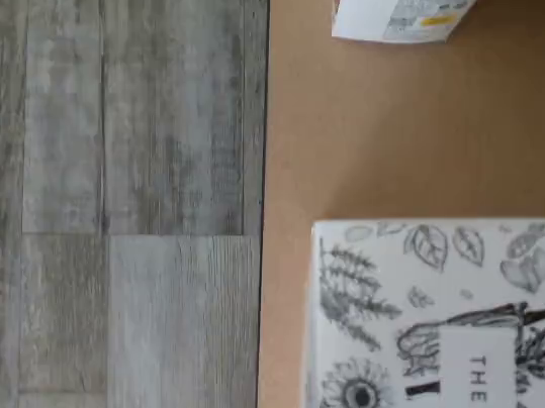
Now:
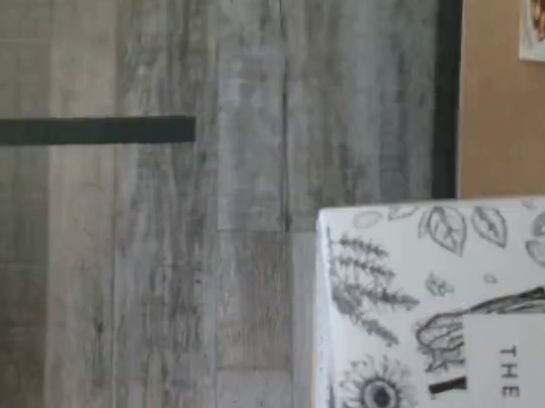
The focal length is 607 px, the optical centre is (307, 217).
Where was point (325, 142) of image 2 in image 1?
[148, 134]
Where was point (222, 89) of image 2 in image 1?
[31, 72]
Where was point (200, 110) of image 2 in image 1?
[6, 97]
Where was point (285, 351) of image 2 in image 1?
[99, 372]
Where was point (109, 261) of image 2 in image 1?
out of view
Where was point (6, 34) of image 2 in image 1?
out of view
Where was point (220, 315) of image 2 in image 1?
[25, 330]
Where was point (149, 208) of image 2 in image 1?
out of view
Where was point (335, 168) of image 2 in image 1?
[160, 162]
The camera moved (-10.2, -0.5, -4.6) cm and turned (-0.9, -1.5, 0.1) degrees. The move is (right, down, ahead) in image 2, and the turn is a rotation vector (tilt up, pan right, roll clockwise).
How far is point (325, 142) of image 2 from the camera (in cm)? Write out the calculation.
In image 1: (148, 134)
Lens distortion: small
Without the rotation = (148, 134) rotated by (0.9, 1.5, -0.1) degrees = (164, 125)
Shift in x = 164 - 325 = -161 px
Pixels from centre = 164 - 307 = -143 px
Depth = (focal length * move right - pixels from centre * move ahead) / shift = (607 * (-10.2) - (-143) * (-4.6)) / (-161) = (-6191.4 - 657.8) / (-161) = -6849.2 / (-161) = 42.5 cm
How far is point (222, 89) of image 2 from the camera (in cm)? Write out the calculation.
In image 1: (31, 72)
Lens distortion: small
Without the rotation = (31, 72) rotated by (0.9, 1.5, -0.1) degrees = (49, 64)
Shift in x = 49 - 222 = -173 px
Pixels from centre = 49 - 307 = -258 px
Depth = (focal length * move right - pixels from centre * move ahead) / shift = (607 * (-10.2) - (-258) * (-4.6)) / (-173) = (-6191.4 - 1186.8) / (-173) = -7378.2 / (-173) = 42.6 cm
